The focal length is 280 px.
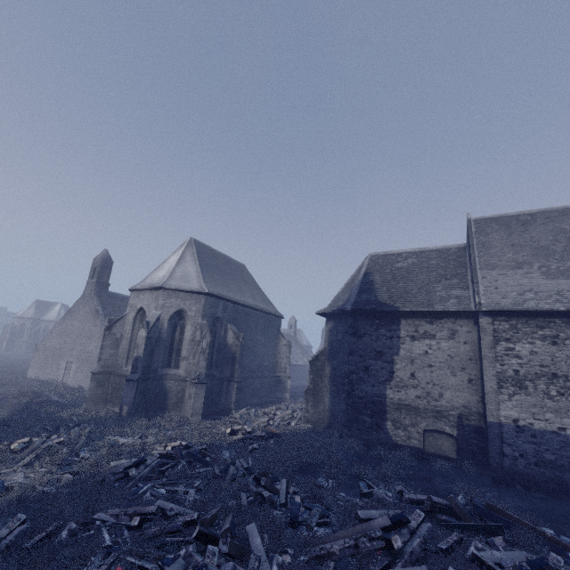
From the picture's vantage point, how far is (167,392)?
1642 cm

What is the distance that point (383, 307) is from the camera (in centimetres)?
1524

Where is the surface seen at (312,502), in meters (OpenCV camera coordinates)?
(0.78, 6.23, 8.16)

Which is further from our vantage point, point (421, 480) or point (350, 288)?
point (350, 288)

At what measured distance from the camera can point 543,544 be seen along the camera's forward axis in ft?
23.2

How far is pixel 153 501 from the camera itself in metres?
7.56

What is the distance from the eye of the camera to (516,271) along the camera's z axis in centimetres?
1374

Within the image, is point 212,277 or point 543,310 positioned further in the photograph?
point 212,277

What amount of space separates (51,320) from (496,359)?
8361 cm

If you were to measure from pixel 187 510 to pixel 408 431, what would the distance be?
10879mm

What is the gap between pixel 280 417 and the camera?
1764 cm

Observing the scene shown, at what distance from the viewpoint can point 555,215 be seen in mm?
15273

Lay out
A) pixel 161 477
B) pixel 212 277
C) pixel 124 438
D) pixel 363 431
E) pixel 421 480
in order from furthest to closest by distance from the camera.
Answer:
pixel 212 277, pixel 363 431, pixel 124 438, pixel 421 480, pixel 161 477

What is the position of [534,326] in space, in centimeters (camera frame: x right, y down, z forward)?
(1048, 174, 1195)

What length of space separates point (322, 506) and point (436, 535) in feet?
9.38

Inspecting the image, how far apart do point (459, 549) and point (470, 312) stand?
1006 cm

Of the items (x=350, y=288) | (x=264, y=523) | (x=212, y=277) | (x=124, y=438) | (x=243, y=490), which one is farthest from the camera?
(x=212, y=277)

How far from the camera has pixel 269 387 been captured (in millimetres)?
24125

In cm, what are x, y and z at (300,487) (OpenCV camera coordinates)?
(48, 629, 885)

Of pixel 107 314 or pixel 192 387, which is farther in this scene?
pixel 107 314

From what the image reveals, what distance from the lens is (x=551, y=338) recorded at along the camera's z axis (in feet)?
38.1

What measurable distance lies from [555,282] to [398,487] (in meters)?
11.1

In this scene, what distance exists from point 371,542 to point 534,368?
10242 mm
